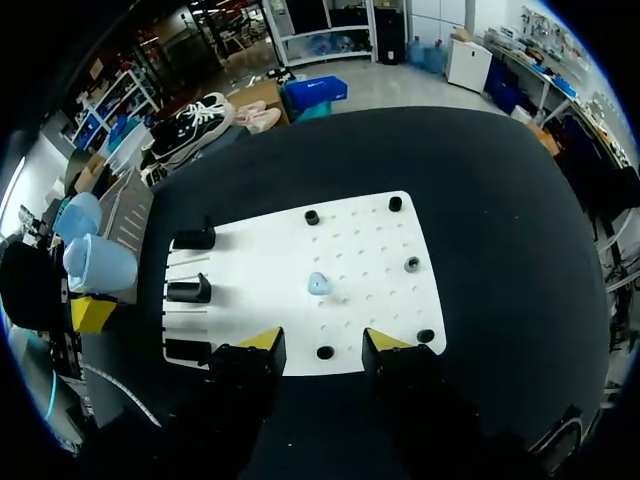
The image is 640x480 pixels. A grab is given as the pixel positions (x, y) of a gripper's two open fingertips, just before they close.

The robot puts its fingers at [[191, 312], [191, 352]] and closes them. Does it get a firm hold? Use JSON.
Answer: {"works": false, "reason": "misses"}

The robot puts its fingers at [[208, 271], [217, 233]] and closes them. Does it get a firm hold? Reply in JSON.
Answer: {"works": false, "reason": "misses"}

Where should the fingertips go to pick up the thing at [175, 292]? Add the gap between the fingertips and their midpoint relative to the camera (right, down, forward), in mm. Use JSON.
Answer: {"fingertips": [[192, 272], [203, 318]], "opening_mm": 55, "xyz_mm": [-132, 45, 187]}

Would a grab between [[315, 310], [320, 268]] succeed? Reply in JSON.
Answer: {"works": true}

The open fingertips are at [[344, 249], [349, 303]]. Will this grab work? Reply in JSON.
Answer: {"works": false, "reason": "slips"}

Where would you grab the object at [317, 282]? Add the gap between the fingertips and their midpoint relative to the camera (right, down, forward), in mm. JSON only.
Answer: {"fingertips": [[305, 305], [339, 276]], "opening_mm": 37, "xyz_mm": [-1, 32, 168]}

